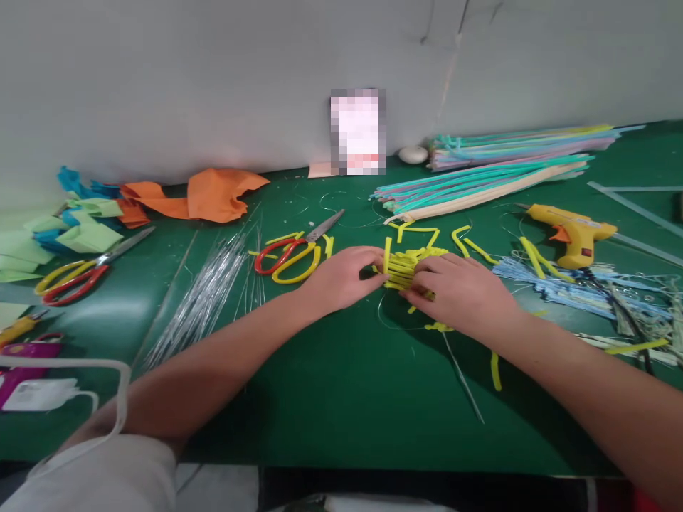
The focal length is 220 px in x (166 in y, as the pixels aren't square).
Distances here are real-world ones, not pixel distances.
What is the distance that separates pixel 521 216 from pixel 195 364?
485mm

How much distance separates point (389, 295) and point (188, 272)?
342 millimetres

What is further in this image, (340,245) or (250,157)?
(250,157)

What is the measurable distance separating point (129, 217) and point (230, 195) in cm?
23.2

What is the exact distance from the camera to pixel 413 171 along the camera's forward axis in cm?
44.0

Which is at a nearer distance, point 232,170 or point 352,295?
point 352,295

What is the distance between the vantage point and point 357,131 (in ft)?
1.332

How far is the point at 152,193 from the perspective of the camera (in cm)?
48.1

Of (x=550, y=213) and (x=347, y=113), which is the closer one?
(x=550, y=213)

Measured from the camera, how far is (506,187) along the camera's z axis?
0.335m

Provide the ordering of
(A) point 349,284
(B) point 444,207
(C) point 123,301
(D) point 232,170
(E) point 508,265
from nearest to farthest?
(A) point 349,284 < (E) point 508,265 < (B) point 444,207 < (C) point 123,301 < (D) point 232,170

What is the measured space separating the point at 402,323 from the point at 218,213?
40.8cm

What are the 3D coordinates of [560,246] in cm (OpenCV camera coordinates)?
(30.4, -1.7, 29.7)

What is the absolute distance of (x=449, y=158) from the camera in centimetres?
39.7

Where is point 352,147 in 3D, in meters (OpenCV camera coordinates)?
(0.020, -0.259, 0.409)

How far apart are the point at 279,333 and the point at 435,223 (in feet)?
0.994

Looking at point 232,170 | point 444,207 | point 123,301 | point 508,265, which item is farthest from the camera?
point 232,170

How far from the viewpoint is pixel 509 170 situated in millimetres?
340

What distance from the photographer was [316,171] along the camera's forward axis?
481 mm

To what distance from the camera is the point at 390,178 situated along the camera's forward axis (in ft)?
1.454

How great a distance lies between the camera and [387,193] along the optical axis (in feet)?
1.185

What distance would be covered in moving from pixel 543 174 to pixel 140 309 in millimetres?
692

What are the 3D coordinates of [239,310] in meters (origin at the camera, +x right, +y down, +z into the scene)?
(-0.149, 0.107, 0.332)
